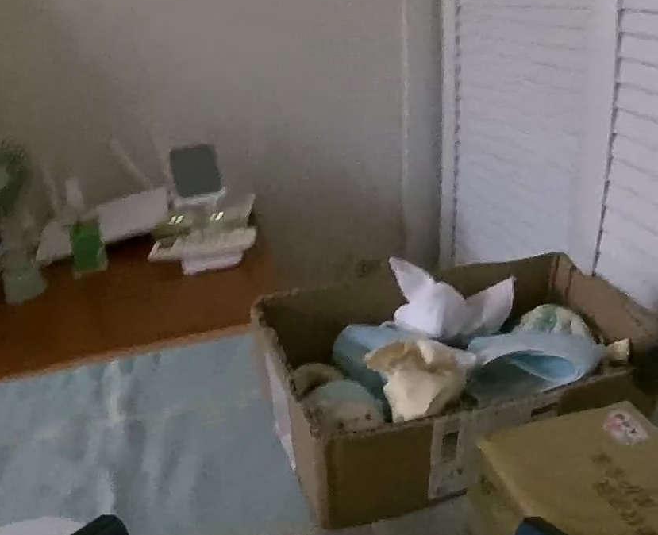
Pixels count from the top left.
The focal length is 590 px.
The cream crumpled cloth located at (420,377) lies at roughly 27.8 centimetres from the camera.
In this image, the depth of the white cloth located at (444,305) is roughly 36.3 centimetres.
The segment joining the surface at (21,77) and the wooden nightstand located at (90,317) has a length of 45.2 centimetres.
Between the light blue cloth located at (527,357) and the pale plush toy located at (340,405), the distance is 10.9 centimetres.
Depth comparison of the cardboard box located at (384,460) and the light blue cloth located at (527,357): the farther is the light blue cloth.
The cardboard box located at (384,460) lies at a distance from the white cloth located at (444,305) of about 12.5 centimetres.
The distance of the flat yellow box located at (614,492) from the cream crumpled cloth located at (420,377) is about 10.7 centimetres.
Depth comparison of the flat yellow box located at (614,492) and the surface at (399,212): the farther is the surface at (399,212).
